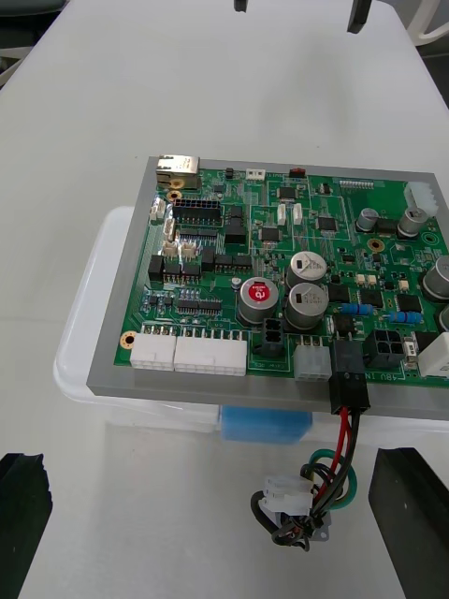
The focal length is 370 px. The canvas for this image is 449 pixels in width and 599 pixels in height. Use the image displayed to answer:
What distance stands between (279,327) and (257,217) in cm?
8.3

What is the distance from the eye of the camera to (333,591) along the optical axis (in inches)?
9.53

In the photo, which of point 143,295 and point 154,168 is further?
point 154,168

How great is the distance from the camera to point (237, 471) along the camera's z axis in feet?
0.936

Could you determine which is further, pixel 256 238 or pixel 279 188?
pixel 279 188

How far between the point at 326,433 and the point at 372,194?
180 mm

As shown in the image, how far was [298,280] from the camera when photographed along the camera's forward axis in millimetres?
177

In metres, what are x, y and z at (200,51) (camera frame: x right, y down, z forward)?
(-0.038, -0.453, 0.665)

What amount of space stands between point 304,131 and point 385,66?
0.266 meters

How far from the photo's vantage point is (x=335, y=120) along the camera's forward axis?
0.548m

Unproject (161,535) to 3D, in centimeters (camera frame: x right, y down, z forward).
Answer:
(-4.3, 17.1, 26.0)

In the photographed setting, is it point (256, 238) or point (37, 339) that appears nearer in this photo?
point (256, 238)

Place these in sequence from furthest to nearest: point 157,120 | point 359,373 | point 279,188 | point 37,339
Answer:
point 157,120 > point 37,339 > point 279,188 > point 359,373

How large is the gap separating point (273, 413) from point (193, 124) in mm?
465

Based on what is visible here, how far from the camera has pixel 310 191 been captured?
0.758ft

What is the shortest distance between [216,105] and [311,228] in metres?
0.441

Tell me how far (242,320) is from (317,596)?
0.673 ft

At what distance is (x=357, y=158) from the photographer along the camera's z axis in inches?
19.64

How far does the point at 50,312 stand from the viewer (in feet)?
1.198

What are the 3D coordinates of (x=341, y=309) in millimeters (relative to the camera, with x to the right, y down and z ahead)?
(59, 6, 181)

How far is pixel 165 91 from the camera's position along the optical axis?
58.7cm

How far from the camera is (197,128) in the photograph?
532mm

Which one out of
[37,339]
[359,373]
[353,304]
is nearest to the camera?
[359,373]
